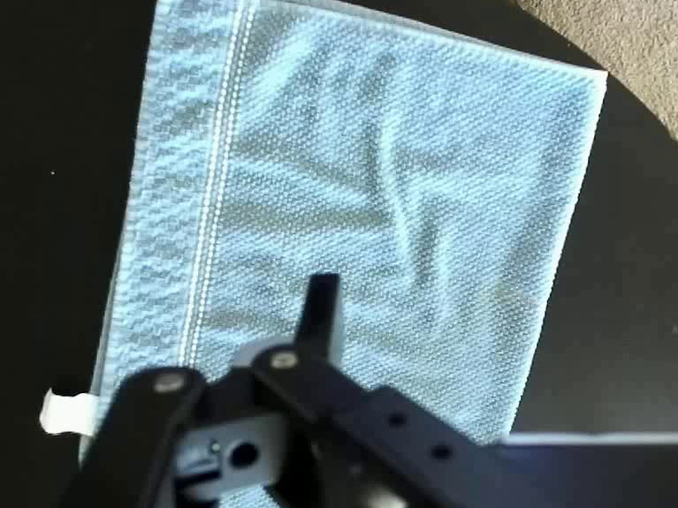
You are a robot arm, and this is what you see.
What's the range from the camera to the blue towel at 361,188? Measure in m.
The depth is 0.501 meters.
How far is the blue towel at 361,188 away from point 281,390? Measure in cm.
It's about 39.9 centimeters.
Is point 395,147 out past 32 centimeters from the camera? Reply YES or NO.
YES
